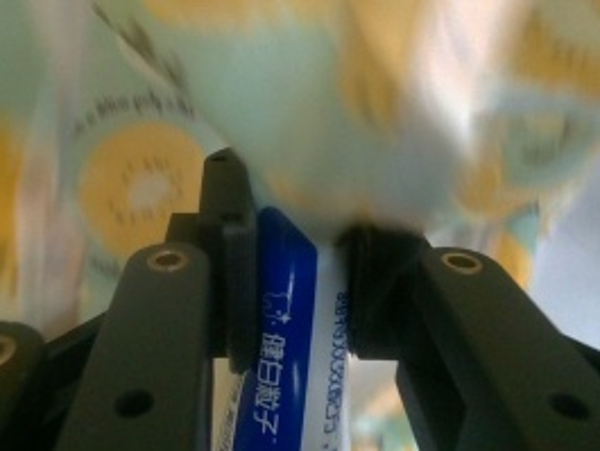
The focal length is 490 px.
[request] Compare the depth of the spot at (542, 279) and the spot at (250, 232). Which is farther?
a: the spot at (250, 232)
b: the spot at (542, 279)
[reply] b: the spot at (542, 279)
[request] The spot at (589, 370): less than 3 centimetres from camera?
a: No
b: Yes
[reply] a: No
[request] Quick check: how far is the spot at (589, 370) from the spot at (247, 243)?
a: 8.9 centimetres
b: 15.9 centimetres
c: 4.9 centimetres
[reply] c: 4.9 centimetres
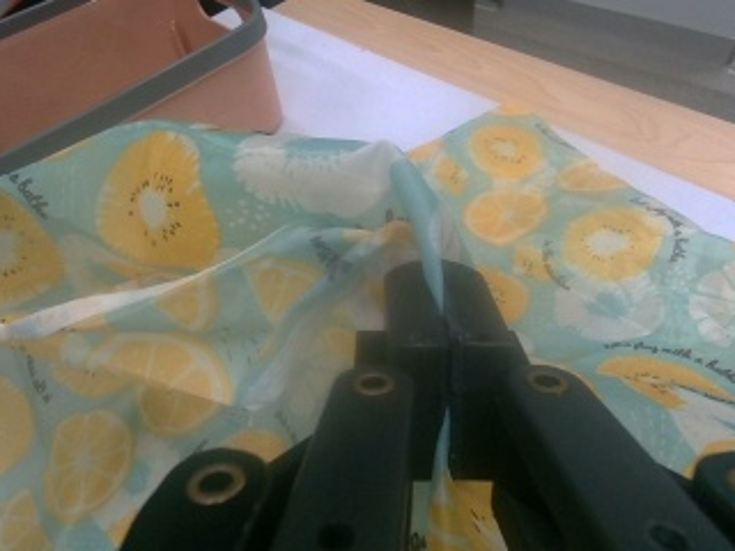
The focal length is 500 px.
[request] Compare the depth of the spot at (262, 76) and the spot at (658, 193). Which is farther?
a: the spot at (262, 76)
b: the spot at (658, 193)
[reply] a: the spot at (262, 76)
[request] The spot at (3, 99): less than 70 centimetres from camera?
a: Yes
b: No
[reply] a: Yes
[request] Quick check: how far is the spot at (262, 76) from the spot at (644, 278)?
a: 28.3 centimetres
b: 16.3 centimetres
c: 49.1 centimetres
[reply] a: 28.3 centimetres
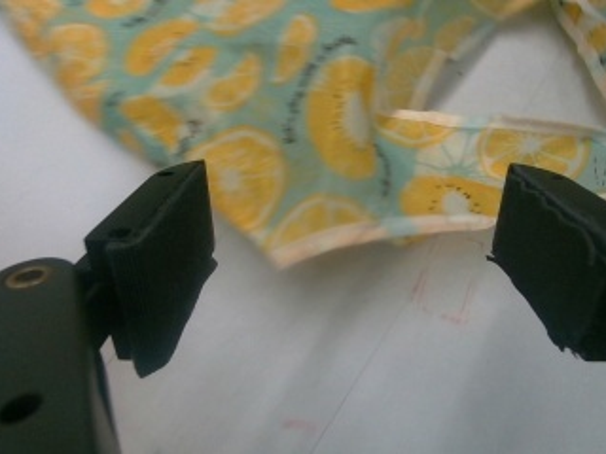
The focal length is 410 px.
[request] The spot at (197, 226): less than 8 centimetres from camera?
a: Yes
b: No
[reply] b: No
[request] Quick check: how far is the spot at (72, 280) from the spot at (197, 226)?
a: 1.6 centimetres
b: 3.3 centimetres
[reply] b: 3.3 centimetres
